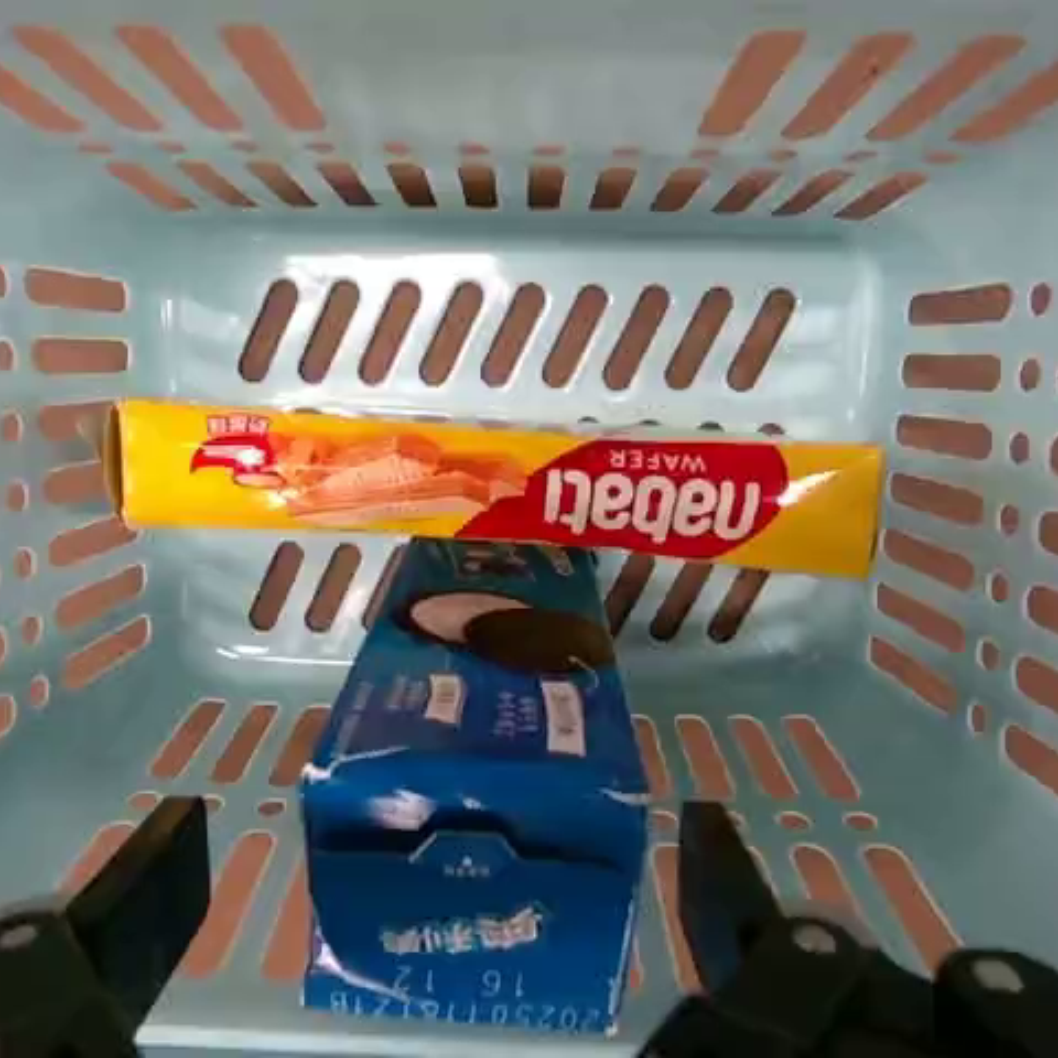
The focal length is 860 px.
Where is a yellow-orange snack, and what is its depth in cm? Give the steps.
Location: (765, 505)
Edge pixels: (105, 461), (875, 512)
Apparent size = sqrt((875 - 105)^2 + (512 - 461)^2) = 772 px
Real size ≈ 19.8 cm
Distance = focal length * real size / apparent size = 860 * 19.8 / 772 = 22.1 cm
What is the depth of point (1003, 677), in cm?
22.9
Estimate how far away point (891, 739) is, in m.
0.273
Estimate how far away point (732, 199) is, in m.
0.253
